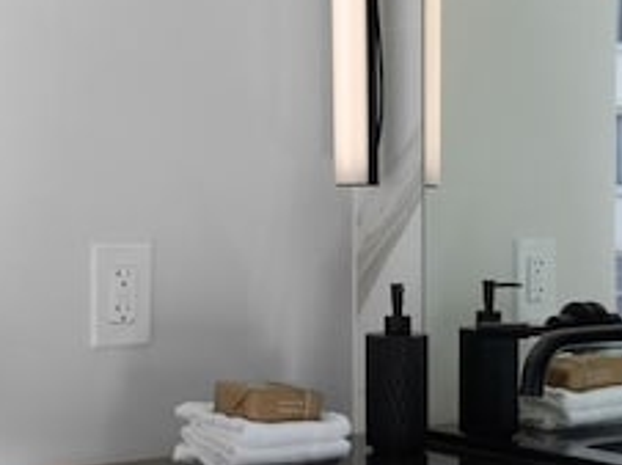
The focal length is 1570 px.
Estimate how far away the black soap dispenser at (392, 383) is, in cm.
196.1
